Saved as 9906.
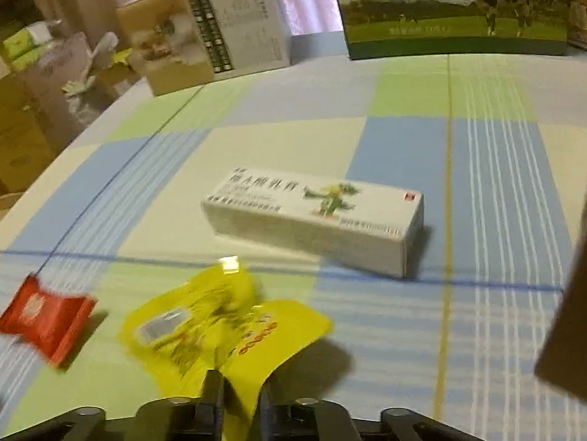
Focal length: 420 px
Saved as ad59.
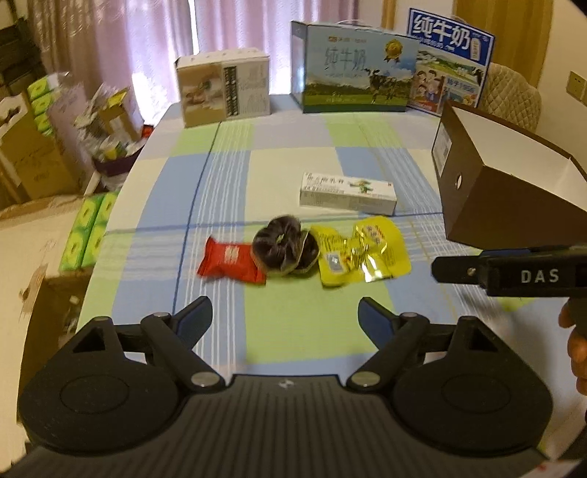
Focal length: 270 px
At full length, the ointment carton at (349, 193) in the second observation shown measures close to 126 millimetres.
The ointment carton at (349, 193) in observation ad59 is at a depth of 337 millimetres.
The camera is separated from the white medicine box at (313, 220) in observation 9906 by 211 millimetres.
